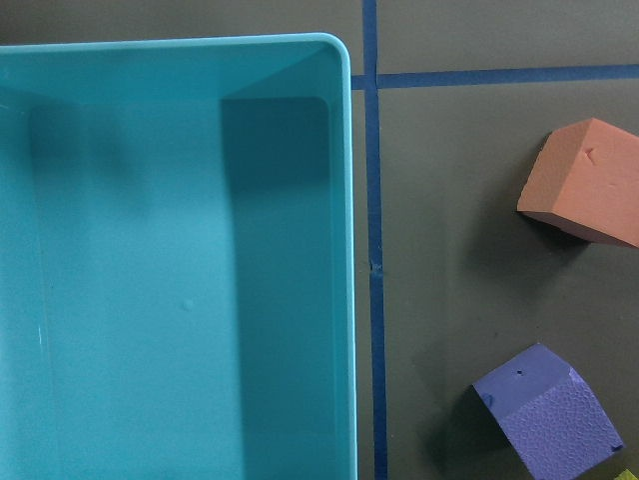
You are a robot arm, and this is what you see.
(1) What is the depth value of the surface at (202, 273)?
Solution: About 0.347 metres from the camera.
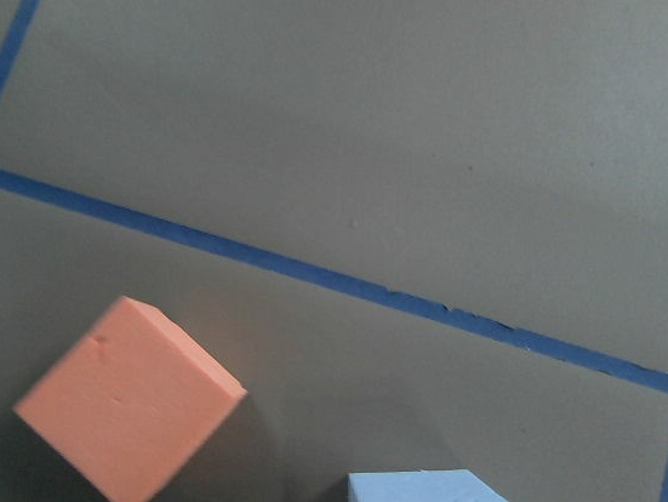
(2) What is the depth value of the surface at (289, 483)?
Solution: About 0.275 metres from the camera.
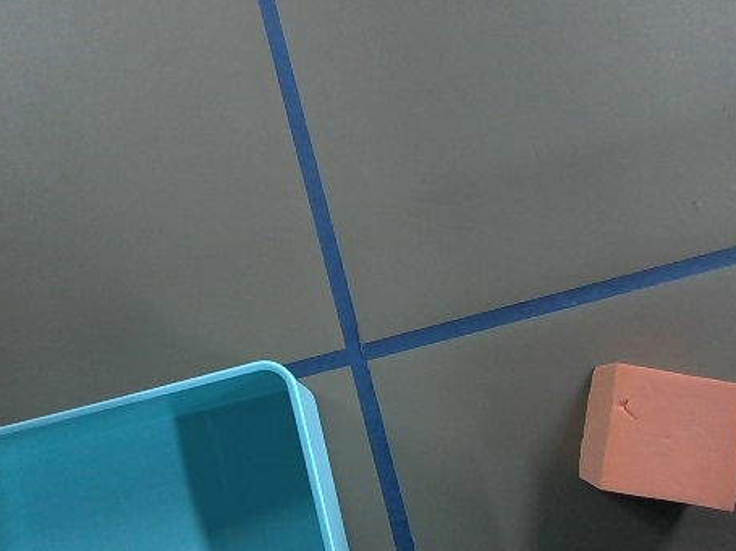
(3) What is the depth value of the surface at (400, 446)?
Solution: About 0.417 metres from the camera.
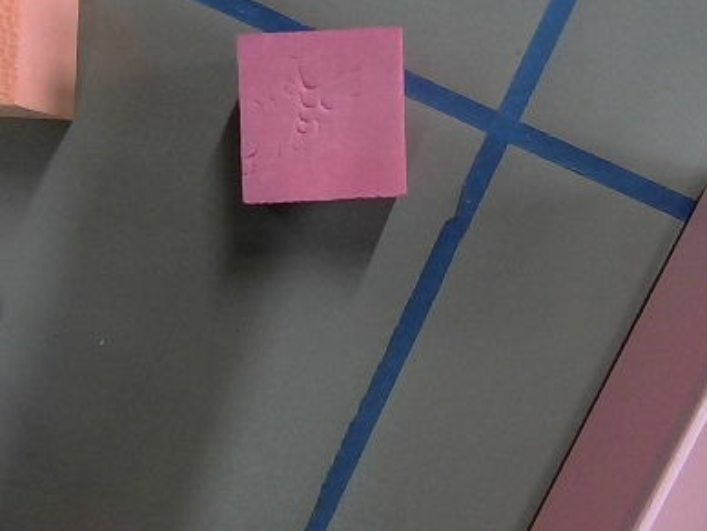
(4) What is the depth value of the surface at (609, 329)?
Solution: About 0.364 metres from the camera.
